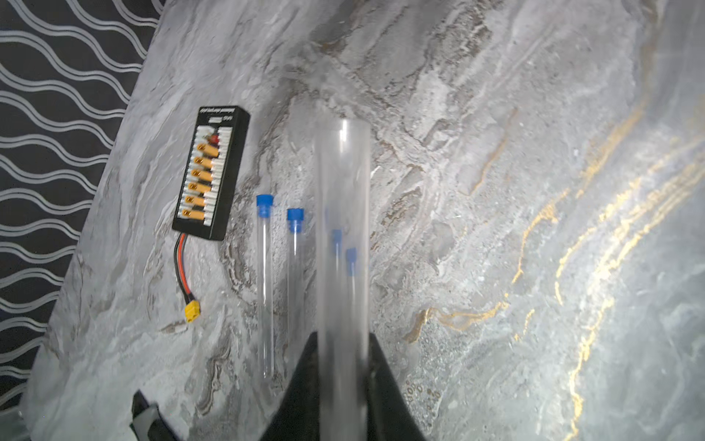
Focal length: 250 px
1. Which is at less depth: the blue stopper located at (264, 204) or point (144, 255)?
The blue stopper located at (264, 204)
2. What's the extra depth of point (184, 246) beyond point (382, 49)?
About 7.0 cm
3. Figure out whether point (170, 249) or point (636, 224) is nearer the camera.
Point (636, 224)
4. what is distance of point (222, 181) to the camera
About 26.7 cm
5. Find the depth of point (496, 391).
About 15.9 cm
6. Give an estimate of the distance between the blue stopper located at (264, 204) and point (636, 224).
About 27.0 cm
